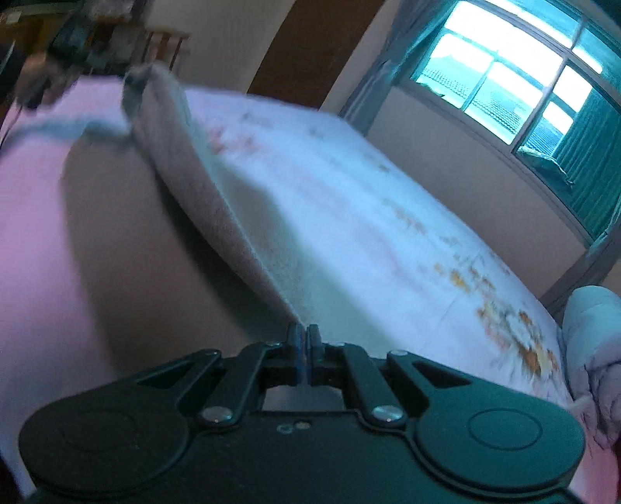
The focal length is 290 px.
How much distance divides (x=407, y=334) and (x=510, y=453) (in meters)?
0.362

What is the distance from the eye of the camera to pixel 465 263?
713mm

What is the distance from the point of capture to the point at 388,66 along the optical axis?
1.392 m

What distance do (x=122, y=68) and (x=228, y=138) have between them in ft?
5.222

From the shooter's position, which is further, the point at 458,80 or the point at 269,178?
the point at 458,80

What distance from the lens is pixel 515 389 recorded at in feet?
1.305

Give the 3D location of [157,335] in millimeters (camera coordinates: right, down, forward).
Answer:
(-115, 54, 200)

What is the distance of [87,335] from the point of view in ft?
0.593

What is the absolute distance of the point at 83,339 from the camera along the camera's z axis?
176 millimetres

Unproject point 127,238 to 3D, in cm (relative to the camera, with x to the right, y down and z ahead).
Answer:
(-17.4, -2.7, 24.6)

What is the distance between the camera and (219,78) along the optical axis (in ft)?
6.625

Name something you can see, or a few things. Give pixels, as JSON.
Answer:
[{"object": "blanket", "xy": [594, 330]}, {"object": "pants", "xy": [202, 186]}]

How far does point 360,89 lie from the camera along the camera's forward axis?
151.1 cm

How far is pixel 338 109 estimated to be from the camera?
175.9 centimetres

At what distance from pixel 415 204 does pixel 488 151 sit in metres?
0.905

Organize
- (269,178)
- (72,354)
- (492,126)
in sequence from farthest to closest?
(492,126)
(269,178)
(72,354)

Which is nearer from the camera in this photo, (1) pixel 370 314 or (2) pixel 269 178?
(1) pixel 370 314

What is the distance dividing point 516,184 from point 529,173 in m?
0.108
